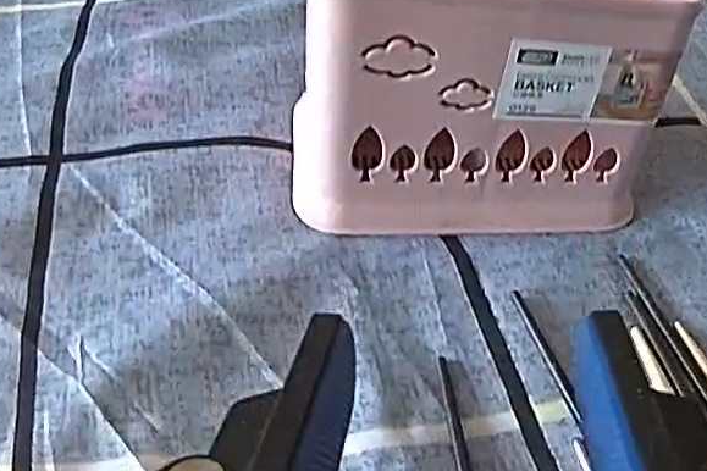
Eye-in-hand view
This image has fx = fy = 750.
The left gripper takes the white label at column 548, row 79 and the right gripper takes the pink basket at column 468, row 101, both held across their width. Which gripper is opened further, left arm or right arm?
Right arm
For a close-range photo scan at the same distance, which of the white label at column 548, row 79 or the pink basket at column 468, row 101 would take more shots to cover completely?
The pink basket
